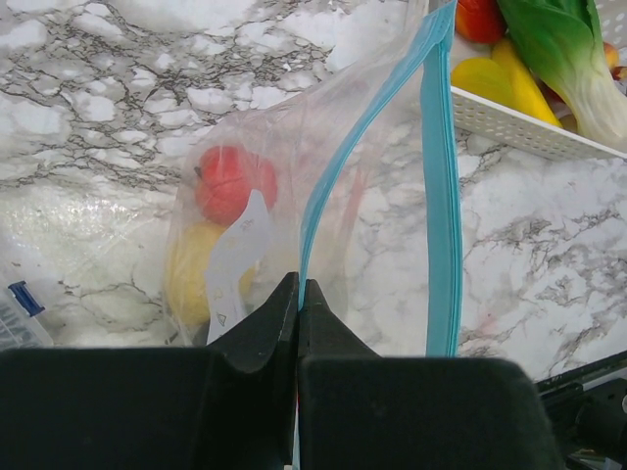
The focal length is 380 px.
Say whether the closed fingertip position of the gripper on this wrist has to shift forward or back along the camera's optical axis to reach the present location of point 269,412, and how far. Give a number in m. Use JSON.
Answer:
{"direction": "back", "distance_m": 0.089}

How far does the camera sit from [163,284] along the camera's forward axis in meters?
0.335

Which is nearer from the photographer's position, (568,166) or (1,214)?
(1,214)

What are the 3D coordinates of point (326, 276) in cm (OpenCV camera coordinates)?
(1.1, 3.7, 39.0)

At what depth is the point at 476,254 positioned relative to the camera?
46.2 cm

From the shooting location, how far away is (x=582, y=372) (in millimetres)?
537

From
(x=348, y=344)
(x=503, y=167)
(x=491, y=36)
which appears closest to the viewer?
(x=348, y=344)

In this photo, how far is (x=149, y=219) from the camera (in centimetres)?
33.0

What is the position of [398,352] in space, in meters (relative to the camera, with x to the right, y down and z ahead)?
(0.091, 0.126, 0.425)

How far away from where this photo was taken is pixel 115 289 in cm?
32.1

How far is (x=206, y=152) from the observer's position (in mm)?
333

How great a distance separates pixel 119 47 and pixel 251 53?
0.371ft

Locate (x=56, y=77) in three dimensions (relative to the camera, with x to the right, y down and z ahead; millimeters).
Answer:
(-208, -129, 303)

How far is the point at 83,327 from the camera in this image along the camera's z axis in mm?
313

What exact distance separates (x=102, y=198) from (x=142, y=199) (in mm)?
31

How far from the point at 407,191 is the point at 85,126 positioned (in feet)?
1.027

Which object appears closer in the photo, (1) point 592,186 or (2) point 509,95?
(2) point 509,95

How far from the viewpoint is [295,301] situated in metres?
0.114

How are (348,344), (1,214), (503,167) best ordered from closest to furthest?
(348,344) → (1,214) → (503,167)

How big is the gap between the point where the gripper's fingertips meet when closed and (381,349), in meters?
0.296

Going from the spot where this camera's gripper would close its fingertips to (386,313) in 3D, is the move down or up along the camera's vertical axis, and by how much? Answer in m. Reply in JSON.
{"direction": "down", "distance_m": 0.062}

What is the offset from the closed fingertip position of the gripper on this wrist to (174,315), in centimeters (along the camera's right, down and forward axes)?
(-11.7, 4.8, 18.5)

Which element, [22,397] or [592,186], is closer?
[22,397]

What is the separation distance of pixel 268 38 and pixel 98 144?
0.184 m

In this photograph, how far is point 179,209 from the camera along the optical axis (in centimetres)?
33.9

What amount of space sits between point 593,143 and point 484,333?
0.246 m

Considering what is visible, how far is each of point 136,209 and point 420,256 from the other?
0.294 meters
